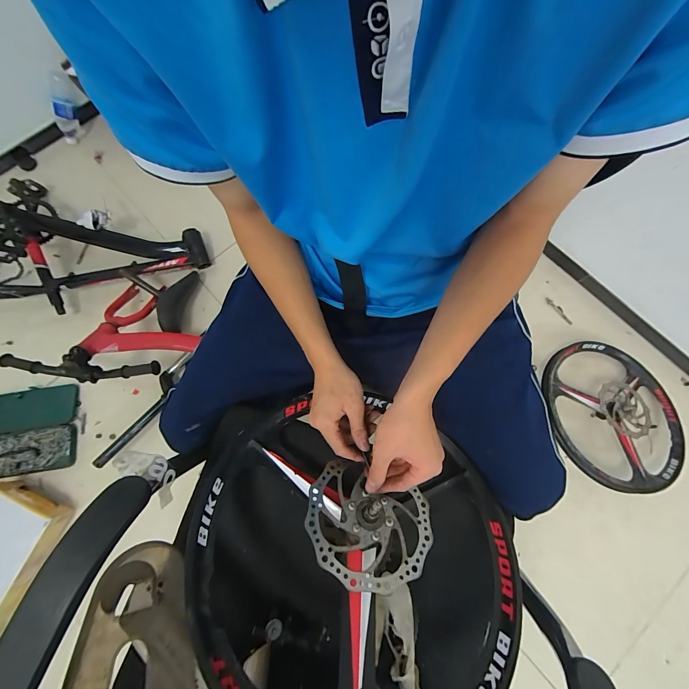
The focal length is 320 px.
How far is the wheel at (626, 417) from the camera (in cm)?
89.0
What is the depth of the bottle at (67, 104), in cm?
112.2
